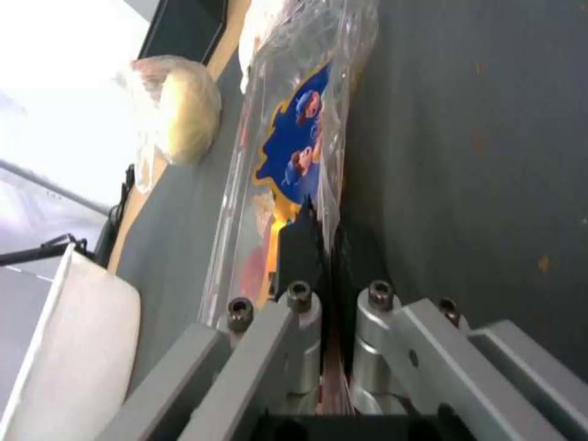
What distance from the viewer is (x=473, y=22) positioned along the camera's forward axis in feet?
0.423

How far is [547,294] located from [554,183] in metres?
0.026

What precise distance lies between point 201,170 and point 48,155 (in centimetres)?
74.4

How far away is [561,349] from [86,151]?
39.40 inches

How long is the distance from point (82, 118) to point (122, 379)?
2.138 ft

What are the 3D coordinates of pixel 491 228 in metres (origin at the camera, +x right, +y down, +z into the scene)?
(0.067, 0.003, 0.101)

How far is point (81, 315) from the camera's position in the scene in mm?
304

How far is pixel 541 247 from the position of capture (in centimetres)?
8.9

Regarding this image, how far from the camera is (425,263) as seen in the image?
115 mm

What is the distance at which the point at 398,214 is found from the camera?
131 mm

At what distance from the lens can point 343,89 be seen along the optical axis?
15.3 centimetres

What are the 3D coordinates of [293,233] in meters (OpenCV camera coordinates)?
(0.000, 0.005, 0.117)

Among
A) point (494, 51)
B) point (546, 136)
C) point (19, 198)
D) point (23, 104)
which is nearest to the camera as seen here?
point (546, 136)

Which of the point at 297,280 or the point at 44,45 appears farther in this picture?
the point at 44,45

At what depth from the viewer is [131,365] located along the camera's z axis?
33.3 cm

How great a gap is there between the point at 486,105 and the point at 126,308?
1.259 feet

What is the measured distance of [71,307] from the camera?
0.298m

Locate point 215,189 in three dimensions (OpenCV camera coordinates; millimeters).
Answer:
(-80, -21, 305)

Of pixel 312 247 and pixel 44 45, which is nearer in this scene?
pixel 312 247

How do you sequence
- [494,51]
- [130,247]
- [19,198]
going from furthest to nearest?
1. [19,198]
2. [130,247]
3. [494,51]

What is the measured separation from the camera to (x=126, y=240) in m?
0.628

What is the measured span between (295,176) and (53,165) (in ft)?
3.207

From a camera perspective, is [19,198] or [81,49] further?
[19,198]
